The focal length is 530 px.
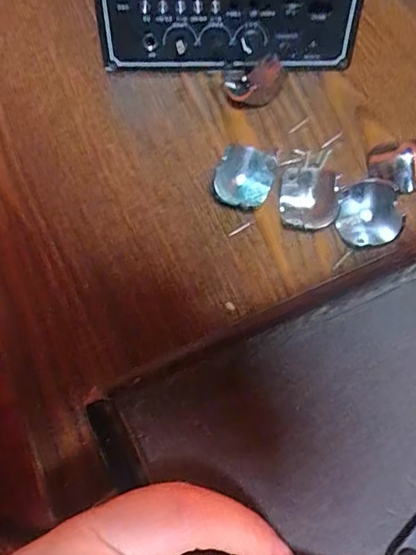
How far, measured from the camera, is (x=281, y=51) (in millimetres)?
314

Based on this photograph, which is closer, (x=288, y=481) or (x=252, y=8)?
(x=288, y=481)

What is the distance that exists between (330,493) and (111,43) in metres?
0.261

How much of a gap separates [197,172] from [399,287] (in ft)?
0.512

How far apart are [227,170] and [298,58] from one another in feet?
0.291

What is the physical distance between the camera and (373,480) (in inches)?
5.84

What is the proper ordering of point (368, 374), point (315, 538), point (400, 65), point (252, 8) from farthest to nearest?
point (400, 65), point (252, 8), point (368, 374), point (315, 538)

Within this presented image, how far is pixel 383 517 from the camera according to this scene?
0.470 feet

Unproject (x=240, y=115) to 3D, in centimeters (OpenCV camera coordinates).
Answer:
(1.9, -9.3, 31.5)

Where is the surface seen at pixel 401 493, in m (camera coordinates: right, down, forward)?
(0.055, 0.062, 0.147)

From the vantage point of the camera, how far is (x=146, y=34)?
0.304 metres

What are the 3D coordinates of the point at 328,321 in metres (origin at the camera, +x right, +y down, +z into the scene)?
(0.038, 0.014, 0.167)

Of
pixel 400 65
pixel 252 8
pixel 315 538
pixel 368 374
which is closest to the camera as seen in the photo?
pixel 315 538

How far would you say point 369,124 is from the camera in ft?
1.036

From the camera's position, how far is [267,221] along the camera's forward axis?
0.286m

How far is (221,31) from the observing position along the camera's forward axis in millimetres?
306

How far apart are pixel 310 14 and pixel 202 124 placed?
0.083m

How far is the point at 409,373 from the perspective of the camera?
0.163m

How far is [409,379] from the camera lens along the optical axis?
0.531ft

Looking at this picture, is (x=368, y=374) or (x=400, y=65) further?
(x=400, y=65)

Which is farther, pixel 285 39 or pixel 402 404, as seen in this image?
pixel 285 39

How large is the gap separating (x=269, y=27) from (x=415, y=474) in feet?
0.831

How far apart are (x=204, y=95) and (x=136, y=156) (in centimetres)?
5.8
